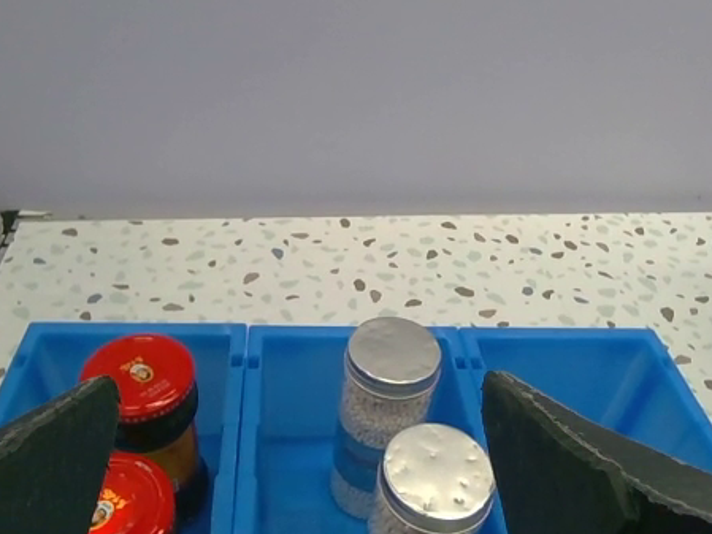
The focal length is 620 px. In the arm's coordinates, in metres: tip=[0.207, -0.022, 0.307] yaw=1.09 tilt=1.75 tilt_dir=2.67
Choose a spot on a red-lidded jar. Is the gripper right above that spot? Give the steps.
Red-lidded jar: pixel (151, 366)
Spot straight below the gripper: below the picture
Error right in the picture ~ -0.092 m
Error up in the picture ~ 0.159 m
Picture right, in the arm's axes = (cos(yaw), sin(yaw)) = (cos(1.09), sin(1.09)) = (0.462, 0.887)
Picture up, in the arm's axes = (-sin(yaw), cos(yaw)) = (-0.887, 0.462)
Move = error right * picture right + error up * picture up = -0.092 * (0.462, 0.887) + 0.159 * (-0.887, 0.462) = (-0.184, -0.008) m
Target = tip + move = (0.207, -0.022) + (-0.184, -0.008) = (0.023, -0.030) m
Distance to move = sqrt((-0.184)**2 + (-0.008)**2) = 0.184 m
Lined up (within 0.02 m)? 0.184 >= 0.02, so no
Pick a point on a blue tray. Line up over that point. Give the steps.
Blue tray: pixel (51, 354)
Spot straight below the gripper: below the picture
Error right in the picture ~ -0.177 m
Error up in the picture ~ 0.205 m
Picture right, in the arm's axes = (cos(yaw), sin(yaw)) = (cos(1.09), sin(1.09)) = (0.462, 0.887)
Picture up, in the arm's axes = (-sin(yaw), cos(yaw)) = (-0.887, 0.462)
Move = error right * picture right + error up * picture up = -0.177 * (0.462, 0.887) + 0.205 * (-0.887, 0.462) = (-0.264, -0.062) m
Target = tip + move = (0.207, -0.022) + (-0.264, -0.062) = (-0.057, -0.084) m
Distance to move = sqrt((-0.264)**2 + (-0.062)**2) = 0.271 m
Lined up before moving (within 0.02 m)? 0.271 >= 0.02, so no
